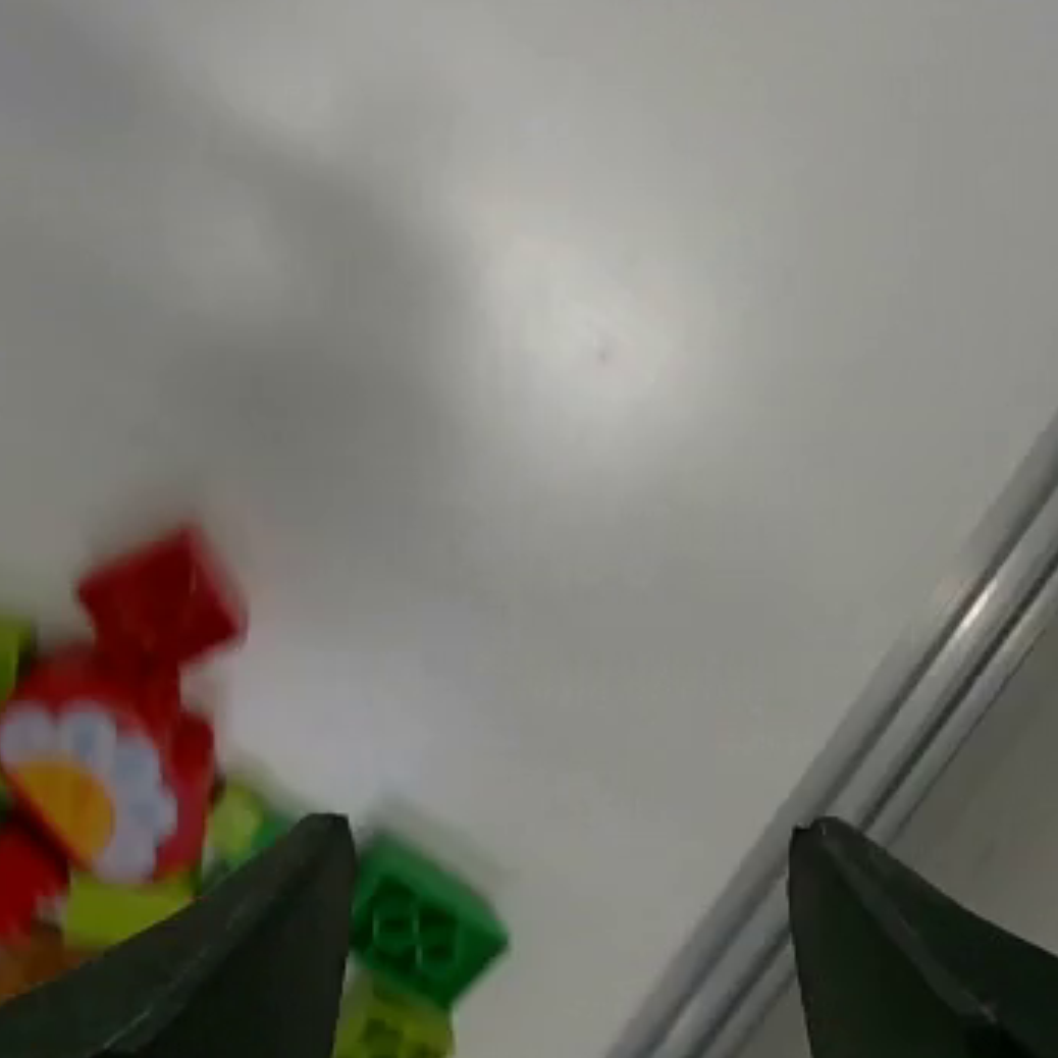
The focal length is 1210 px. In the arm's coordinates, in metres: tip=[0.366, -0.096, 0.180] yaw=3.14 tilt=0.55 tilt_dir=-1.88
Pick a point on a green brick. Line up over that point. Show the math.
Green brick: at (429, 934)
Spot straight below the gripper: (443, 510)
Gap right in the image ≈ -0.011 m
Gap up in the image ≈ -0.126 m
Image right, in the arm's axes = (cos(yaw), sin(yaw)) = (cos(3.14), sin(3.14)) = (-1.000, 0.002)
Image up, in the arm's axes = (-sin(yaw), cos(yaw)) = (-0.002, -1.000)
Move = gap right * image right + gap up * image up = -0.011 * (-1.000, 0.002) + (-0.126) * (-0.002, -1.000) = (0.011, 0.126) m
Target = tip + move = (0.366, -0.096) + (0.011, 0.126) = (0.377, 0.030) m
Distance to move = sqrt(0.011^2 + 0.126^2) = 0.126 m
Lined up to begin with (within 0.02 m)? 0.126 >= 0.02, so no
